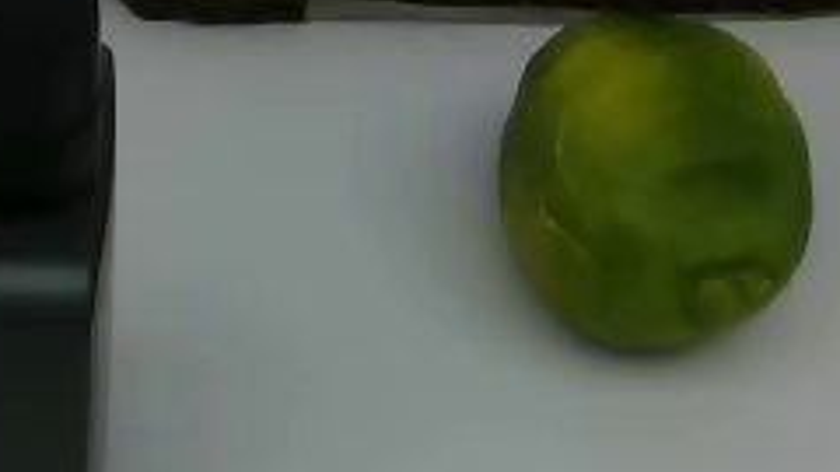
(1) What would you say the width of the green citrus is, in centimeters? Number only.
Solution: 6.5
(2) Along the viewing direction, how far away is the dark green pump bottle, in centimeters? Number only.
Solution: 35.1
